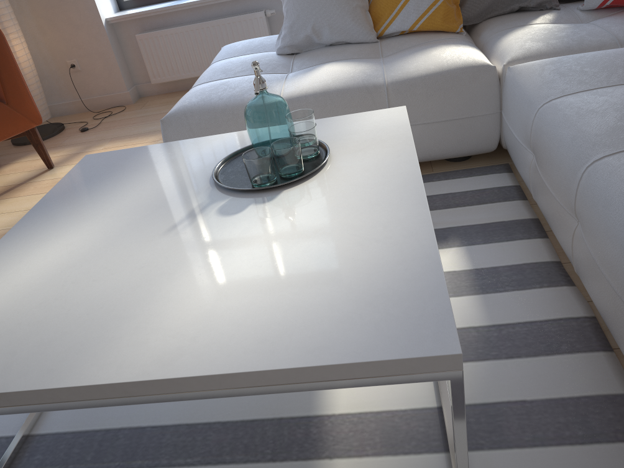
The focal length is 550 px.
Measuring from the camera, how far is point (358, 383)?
85 cm

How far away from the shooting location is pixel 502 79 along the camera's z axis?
6.70ft

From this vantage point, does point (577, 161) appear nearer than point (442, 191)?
Yes

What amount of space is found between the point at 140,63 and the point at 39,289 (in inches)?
130

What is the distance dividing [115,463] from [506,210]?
1.43 meters

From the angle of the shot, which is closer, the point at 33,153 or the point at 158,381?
the point at 158,381

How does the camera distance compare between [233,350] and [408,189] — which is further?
[408,189]

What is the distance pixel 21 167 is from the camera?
3323 mm

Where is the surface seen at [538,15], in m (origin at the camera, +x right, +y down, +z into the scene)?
(0.98, -0.95, 2.39)

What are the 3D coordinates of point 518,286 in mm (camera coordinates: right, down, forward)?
(586, 150, 1560)

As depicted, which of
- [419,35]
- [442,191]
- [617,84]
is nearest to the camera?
[617,84]

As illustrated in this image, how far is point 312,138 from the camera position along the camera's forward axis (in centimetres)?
148

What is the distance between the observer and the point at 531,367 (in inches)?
51.5

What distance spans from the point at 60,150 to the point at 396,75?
2334mm

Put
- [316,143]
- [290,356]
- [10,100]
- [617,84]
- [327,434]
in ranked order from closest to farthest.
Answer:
[290,356] → [327,434] → [316,143] → [617,84] → [10,100]

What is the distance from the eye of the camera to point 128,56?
408 cm

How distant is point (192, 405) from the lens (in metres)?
1.41

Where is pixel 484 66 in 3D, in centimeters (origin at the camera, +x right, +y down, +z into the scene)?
(64, -62, 204)

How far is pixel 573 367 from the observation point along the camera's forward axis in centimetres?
128

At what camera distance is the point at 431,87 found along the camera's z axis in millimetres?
2068

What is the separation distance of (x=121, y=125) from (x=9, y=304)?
2.76 meters

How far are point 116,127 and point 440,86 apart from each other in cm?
240

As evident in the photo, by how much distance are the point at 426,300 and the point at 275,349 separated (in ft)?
0.86
